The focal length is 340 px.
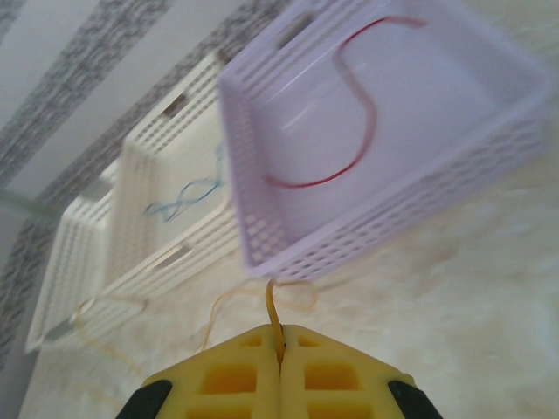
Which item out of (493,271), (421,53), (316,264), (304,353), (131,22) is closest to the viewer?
(304,353)

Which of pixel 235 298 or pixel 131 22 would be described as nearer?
pixel 235 298

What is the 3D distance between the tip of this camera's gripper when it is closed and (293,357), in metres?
0.02

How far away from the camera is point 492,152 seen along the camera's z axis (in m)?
0.24

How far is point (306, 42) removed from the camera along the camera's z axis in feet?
1.55

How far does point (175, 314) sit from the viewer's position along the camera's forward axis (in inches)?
18.49

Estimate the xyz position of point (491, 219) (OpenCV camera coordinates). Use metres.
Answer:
(0.165, 0.005, 0.265)

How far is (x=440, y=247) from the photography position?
28.1 cm

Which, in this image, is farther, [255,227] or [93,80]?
[93,80]

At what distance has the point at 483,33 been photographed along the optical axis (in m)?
0.24

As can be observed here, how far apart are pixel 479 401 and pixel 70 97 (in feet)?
2.38

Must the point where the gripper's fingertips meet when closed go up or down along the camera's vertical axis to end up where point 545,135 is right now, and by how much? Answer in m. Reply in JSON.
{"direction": "up", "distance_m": 0.091}

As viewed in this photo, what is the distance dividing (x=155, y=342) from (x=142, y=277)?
3.98 inches

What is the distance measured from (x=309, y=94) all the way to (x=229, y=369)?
449 millimetres

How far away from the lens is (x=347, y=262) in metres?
0.33

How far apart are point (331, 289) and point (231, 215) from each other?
13.1 cm

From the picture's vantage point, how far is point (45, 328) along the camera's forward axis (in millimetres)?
573

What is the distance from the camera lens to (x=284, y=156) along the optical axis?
45.0 cm

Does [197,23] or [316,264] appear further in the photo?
[197,23]

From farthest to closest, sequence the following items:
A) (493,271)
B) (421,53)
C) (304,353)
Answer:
(421,53) → (493,271) → (304,353)

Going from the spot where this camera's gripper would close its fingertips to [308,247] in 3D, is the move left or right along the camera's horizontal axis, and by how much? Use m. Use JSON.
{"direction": "right", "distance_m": 0.022}

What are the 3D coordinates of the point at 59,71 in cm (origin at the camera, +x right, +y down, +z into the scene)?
(-37.1, -24.0, 57.3)

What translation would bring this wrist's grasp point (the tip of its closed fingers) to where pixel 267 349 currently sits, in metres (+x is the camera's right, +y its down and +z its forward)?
(-0.003, -0.005, -0.017)

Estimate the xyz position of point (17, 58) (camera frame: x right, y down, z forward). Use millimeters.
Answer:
(-426, -251, 552)

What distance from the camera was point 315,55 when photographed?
486 mm

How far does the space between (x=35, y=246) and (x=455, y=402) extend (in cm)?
94.6

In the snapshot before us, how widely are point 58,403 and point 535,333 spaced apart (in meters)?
0.69
